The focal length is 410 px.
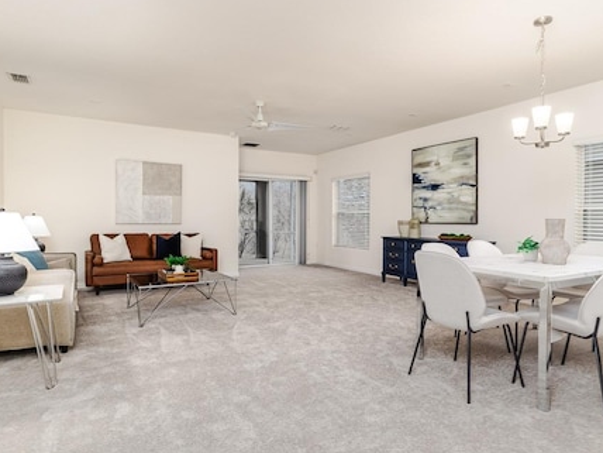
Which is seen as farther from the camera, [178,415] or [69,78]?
[69,78]

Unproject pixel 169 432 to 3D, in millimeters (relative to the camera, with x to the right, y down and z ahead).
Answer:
(-648, 1012, 2042)

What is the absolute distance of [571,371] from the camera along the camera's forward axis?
9.34ft

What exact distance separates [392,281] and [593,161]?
3361 millimetres

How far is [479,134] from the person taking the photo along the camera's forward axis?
224 inches

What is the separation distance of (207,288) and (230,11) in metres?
3.81

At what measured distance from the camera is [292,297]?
5512mm

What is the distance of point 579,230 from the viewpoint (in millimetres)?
4641

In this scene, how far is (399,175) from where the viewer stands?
7105 mm

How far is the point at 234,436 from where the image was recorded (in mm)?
2001

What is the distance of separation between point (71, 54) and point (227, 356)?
9.90 feet

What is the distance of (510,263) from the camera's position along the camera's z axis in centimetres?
296

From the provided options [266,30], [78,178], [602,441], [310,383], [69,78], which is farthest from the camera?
[78,178]

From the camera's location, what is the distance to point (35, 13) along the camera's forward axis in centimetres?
300

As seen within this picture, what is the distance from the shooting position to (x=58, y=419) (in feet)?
7.13

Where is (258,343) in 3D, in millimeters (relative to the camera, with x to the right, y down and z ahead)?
(-361, 983, 3478)

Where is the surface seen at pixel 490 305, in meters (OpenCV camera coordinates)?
(1.39, 0.58, 3.01)

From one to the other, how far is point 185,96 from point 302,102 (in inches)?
56.3

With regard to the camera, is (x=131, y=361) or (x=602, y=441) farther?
(x=131, y=361)

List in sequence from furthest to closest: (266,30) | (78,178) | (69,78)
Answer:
1. (78,178)
2. (69,78)
3. (266,30)

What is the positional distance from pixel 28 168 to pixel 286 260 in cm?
509

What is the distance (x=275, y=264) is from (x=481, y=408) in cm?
689

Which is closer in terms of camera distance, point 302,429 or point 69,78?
point 302,429
